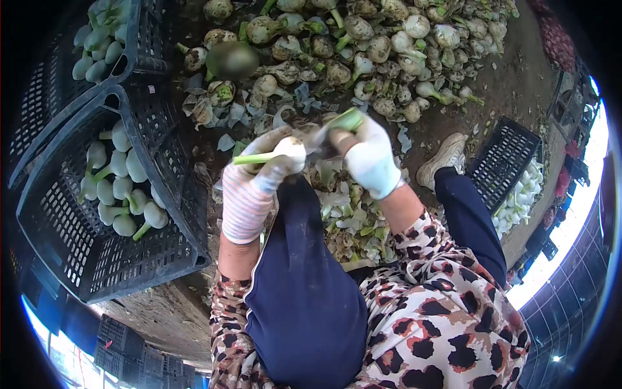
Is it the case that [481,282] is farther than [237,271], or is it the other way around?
[237,271]

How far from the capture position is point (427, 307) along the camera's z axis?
0.166 metres

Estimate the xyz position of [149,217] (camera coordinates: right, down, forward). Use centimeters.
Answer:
(-34.0, 3.3, 31.6)

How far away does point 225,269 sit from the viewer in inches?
10.57

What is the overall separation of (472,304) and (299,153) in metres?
0.267

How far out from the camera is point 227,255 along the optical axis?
260mm

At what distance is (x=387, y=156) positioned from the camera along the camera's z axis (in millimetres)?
255

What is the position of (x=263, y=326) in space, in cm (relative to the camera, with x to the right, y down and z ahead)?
(-4.8, 12.7, 16.9)

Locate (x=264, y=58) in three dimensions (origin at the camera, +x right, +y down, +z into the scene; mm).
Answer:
(-99, -298, 329)

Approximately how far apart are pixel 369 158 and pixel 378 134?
38mm

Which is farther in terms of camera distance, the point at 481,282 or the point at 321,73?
the point at 321,73

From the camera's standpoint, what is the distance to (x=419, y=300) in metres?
0.178

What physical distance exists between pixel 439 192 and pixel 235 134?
1.920 ft

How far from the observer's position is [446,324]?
5.35 inches

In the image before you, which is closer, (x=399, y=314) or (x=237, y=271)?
(x=399, y=314)

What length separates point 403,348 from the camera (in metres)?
0.137

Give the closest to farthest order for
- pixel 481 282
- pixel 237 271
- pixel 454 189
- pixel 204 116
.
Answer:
pixel 481 282, pixel 237 271, pixel 204 116, pixel 454 189

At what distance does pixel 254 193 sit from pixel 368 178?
14.9 centimetres

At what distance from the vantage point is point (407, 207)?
275mm

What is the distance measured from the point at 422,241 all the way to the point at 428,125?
41.8 cm

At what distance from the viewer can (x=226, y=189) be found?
225 mm

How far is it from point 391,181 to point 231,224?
224 millimetres

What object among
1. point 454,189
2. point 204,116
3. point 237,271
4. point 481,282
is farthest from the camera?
point 454,189
